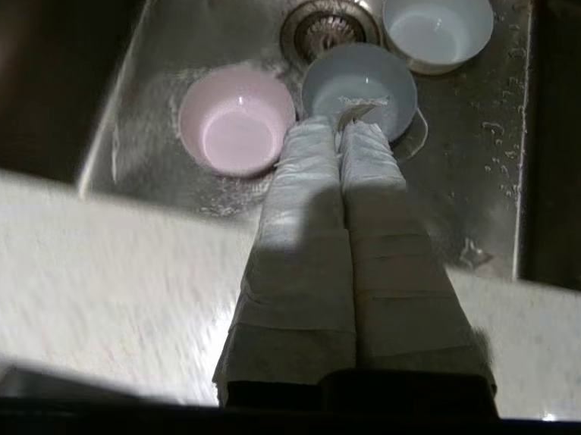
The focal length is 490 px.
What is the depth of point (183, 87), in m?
0.56
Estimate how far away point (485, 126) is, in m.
0.53
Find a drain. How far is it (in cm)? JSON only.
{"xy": [327, 31], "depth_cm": 58.1}
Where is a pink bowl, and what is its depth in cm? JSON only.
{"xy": [236, 127], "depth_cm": 54.2}
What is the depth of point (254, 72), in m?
0.53
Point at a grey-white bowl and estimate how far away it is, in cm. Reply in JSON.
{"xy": [438, 20], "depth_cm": 56.4}
